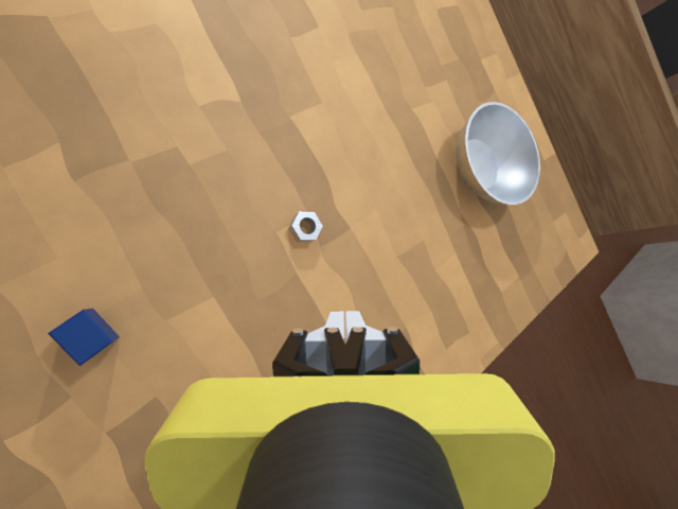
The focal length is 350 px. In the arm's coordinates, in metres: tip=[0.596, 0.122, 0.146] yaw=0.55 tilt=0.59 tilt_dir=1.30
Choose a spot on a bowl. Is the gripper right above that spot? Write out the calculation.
Bowl: pixel (498, 155)
Going straight down, the gripper lands at: (273, 316)
Gap right in the picture ≈ 0.294 m
Gap up in the picture ≈ 0.193 m
Picture right, in the arm's axes = (cos(yaw), sin(yaw)) = (cos(0.55), sin(0.55)) = (0.853, 0.523)
Picture up, in the arm's axes = (-sin(yaw), cos(yaw)) = (-0.523, 0.853)
Move = gap right * picture right + gap up * picture up = 0.294 * (0.853, 0.523) + 0.193 * (-0.523, 0.853) = (0.150, 0.318) m
New position = tip + move = (0.596, 0.122) + (0.150, 0.318) = (0.746, 0.440) m
Length of the move = sqrt(0.150^2 + 0.318^2) = 0.352 m
Lined up (within 0.02 m)? 0.352 >= 0.02, so no
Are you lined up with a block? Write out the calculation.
Block: pixel (84, 335)
Going straight down, the gripper lands at: (273, 316)
Gap right in the picture ≈ -0.131 m
Gap up in the picture ≈ -0.005 m
Picture right, in the arm's axes = (cos(yaw), sin(yaw)) = (cos(0.55), sin(0.55)) = (0.853, 0.523)
Picture up, in the arm's axes = (-sin(yaw), cos(yaw)) = (-0.523, 0.853)
Move = gap right * picture right + gap up * picture up = -0.131 * (0.853, 0.523) + (-0.005) * (-0.523, 0.853) = (-0.109, -0.073) m
New position = tip + move = (0.596, 0.122) + (-0.109, -0.073) = (0.487, 0.049) m
Length of the move = sqrt((-0.109)^2 + (-0.073)^2) = 0.131 m
Lined up (within 0.02 m)? 0.131 >= 0.02, so no
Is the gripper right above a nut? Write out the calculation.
Nut: pixel (310, 221)
Going straight down, the gripper lands at: (273, 316)
Gap right in the picture ≈ 0.034 m
Gap up in the picture ≈ 0.087 m
Picture right, in the arm's axes = (cos(yaw), sin(yaw)) = (cos(0.55), sin(0.55)) = (0.853, 0.523)
Picture up, in the arm's axes = (-sin(yaw), cos(yaw)) = (-0.523, 0.853)
Move = gap right * picture right + gap up * picture up = 0.034 * (0.853, 0.523) + 0.087 * (-0.523, 0.853) = (-0.016, 0.092) m
New position = tip + move = (0.596, 0.122) + (-0.016, 0.092) = (0.580, 0.214) m
Length of the move = sqrt((-0.016)^2 + 0.092^2) = 0.093 m
Lined up (within 0.02 m)? 0.093 >= 0.02, so no
